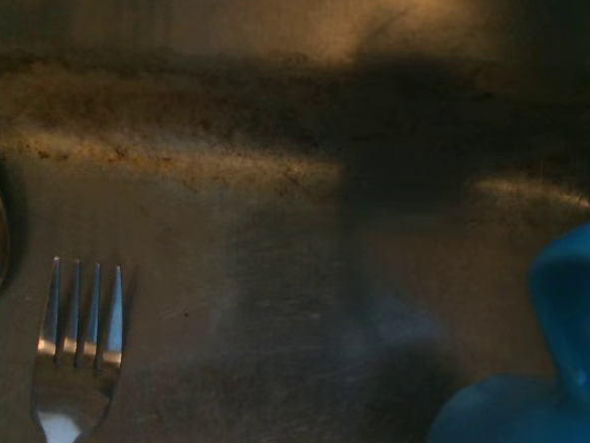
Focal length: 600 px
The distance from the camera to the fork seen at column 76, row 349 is 8.2 inches.
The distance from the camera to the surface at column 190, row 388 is 8.3 inches.
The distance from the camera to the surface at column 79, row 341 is 8.2 inches.
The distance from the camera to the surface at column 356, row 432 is 8.3 inches.
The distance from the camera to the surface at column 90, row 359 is 8.2 inches.
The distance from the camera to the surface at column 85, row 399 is 8.1 inches.
